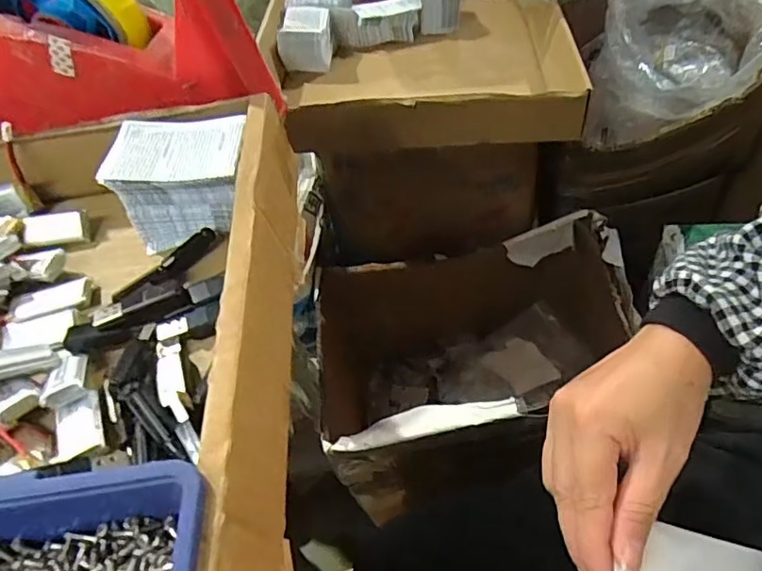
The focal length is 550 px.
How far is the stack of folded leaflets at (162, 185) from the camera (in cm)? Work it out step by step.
Edge pixels: (95, 177), (236, 177)
Real size: about 8.4 cm
Apparent size = 236 - 95 = 141 px
Distance = focal length * real size / apparent size = 550 * 8.4 / 141 = 32.8 cm
